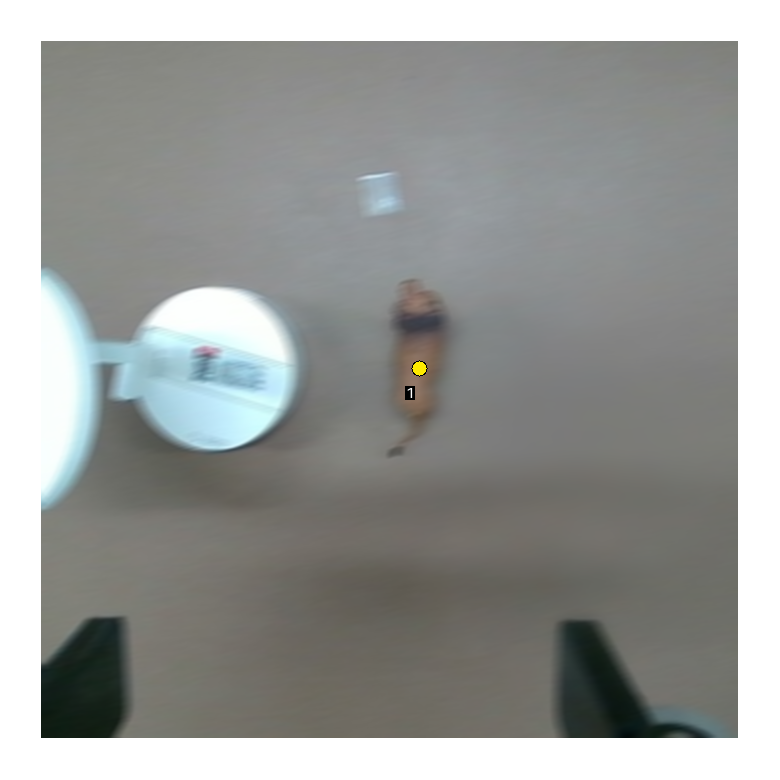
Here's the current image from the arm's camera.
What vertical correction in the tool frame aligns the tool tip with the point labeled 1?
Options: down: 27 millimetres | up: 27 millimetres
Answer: up: 27 millimetres
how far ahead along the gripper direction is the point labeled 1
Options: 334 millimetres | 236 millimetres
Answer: 334 millimetres
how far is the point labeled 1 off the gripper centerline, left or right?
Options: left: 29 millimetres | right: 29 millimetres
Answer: right: 29 millimetres
